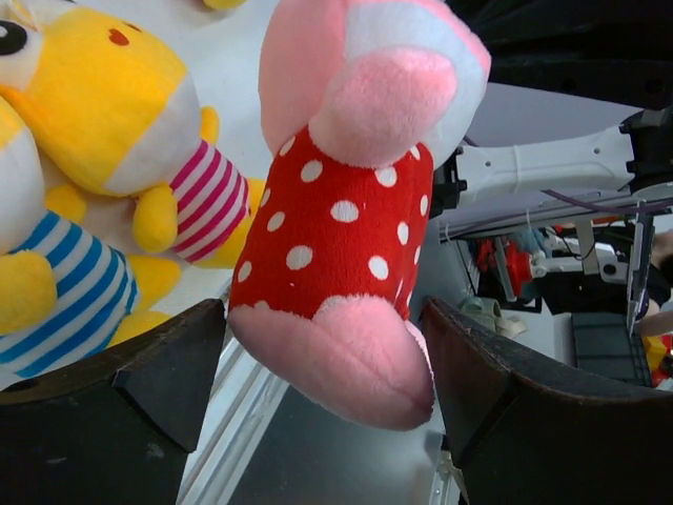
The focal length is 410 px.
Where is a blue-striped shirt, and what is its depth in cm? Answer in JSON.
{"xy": [97, 288], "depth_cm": 19.9}
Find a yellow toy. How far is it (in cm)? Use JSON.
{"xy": [103, 94], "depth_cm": 21.8}
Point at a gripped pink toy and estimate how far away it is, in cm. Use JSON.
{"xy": [372, 84], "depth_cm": 11.0}
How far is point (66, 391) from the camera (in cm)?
6.6
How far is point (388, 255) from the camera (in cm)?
12.3
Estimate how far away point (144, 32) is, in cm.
24.9
